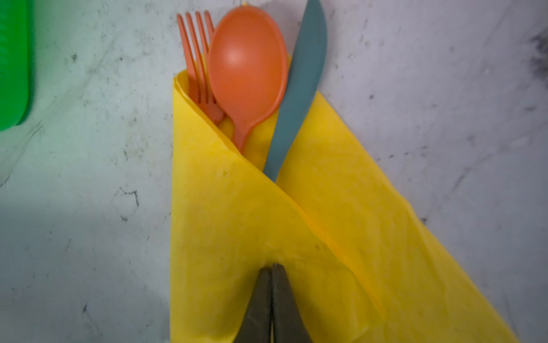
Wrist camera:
Query: Which side of the orange fork seen at (200, 93) is the teal knife seen at (311, 45) on in the image, left or right?
Result: right
Query: If the gripper were moved 5.7 cm forward, would its fingertips pass beyond the orange spoon seen at (248, 51)? Answer yes or no.
Result: yes
Query: gripper needs to back off from the orange fork seen at (200, 93) — up or down in the frame?
Result: down
Query: Considering the location of the orange fork seen at (200, 93), what displacement along the camera's left/right, up/down and forward/back would the orange spoon seen at (248, 51) need to reach it? Report lengths in centimeters. Use signs: + is right and up and forward.
Result: (-3, -1, 2)
